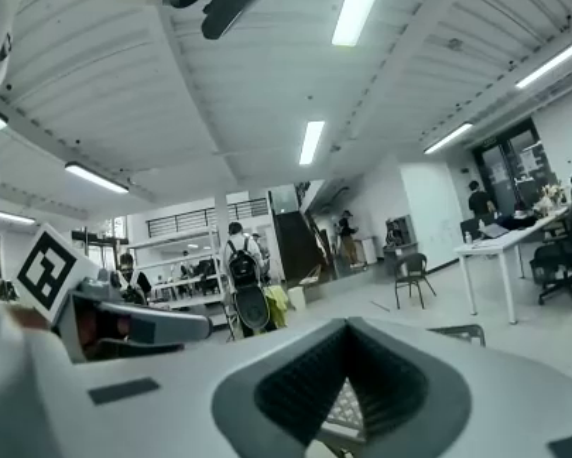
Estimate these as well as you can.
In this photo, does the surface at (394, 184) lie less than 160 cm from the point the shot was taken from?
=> no
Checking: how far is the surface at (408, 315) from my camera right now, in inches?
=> I'd say 88 in.
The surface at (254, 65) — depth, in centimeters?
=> Maybe 171 cm.
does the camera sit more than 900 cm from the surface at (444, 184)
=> no
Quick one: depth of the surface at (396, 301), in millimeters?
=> 2832 mm or so.
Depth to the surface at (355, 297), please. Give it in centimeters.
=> I'd estimate 375 cm.
